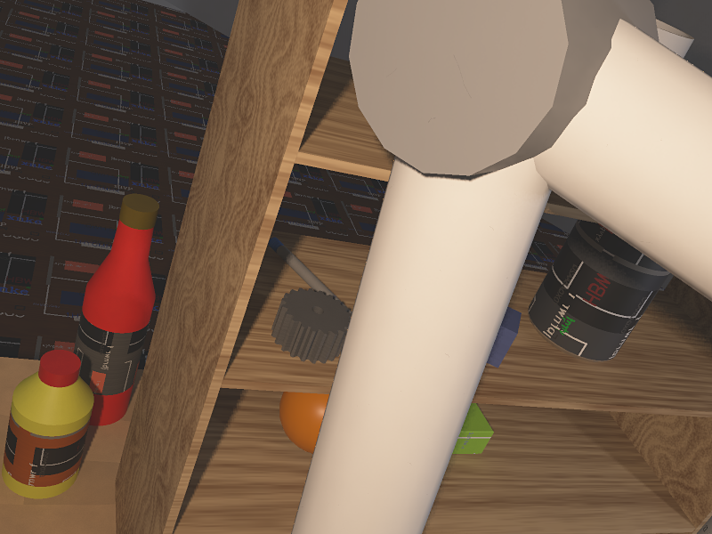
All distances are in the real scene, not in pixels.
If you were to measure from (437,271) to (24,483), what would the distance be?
489 mm

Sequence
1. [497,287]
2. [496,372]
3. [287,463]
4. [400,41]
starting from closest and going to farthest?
[400,41] → [497,287] → [496,372] → [287,463]

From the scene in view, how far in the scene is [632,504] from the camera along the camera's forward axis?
2.102ft

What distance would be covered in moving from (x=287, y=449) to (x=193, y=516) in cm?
9.9

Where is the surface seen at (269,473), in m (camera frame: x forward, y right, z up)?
(0.528, -0.063, -0.150)

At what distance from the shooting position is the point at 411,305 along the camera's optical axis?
0.265 meters

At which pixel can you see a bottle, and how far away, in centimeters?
(118, 312), 62.9 centimeters

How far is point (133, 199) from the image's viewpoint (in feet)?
1.998

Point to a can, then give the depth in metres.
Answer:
(594, 294), 0.511 metres

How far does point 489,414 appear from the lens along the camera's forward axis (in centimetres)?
68.0

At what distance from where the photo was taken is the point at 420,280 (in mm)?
260

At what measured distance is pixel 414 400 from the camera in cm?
27.9

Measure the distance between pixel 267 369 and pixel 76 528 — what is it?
30.6 cm

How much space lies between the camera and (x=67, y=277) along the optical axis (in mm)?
1999

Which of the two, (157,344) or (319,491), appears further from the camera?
(157,344)

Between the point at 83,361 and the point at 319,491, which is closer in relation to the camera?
the point at 319,491

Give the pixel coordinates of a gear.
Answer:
[311, 325]

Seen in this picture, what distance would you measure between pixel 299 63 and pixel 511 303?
32.1 cm

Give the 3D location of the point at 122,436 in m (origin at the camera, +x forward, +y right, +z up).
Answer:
(0.696, -0.223, -0.162)

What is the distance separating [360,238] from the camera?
2799 millimetres
